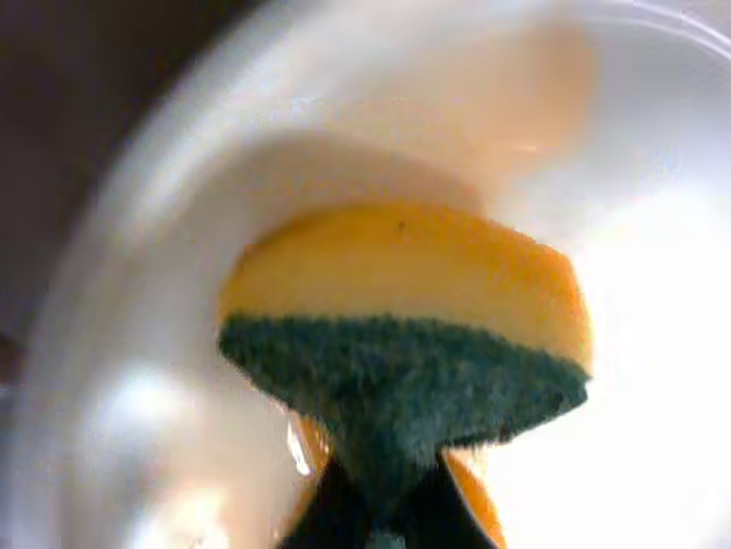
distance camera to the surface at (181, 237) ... 7.9 cm
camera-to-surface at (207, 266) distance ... 8.1 cm
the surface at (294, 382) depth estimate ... 7.6 cm
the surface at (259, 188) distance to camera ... 7.8 cm
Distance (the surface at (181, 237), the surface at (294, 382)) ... 2.9 cm
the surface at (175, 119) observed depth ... 7.5 cm
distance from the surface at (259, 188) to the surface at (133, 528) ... 6.9 cm
